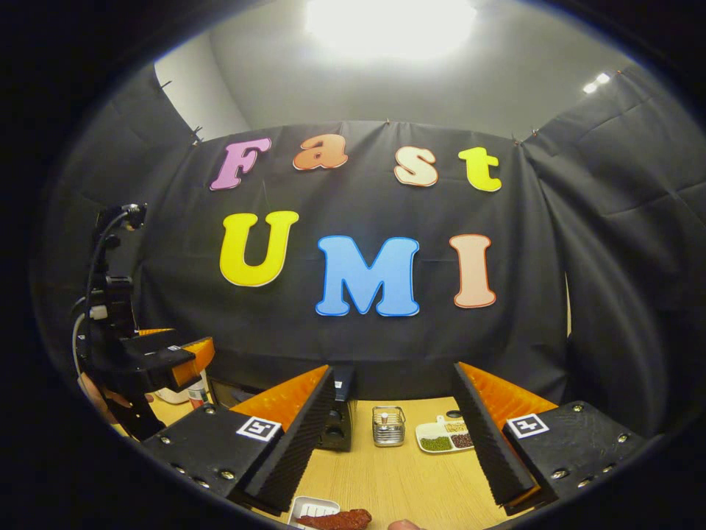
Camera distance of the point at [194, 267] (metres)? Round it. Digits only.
0.82
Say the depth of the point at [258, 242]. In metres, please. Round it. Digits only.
0.82
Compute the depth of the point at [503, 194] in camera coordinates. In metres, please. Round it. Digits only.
0.78
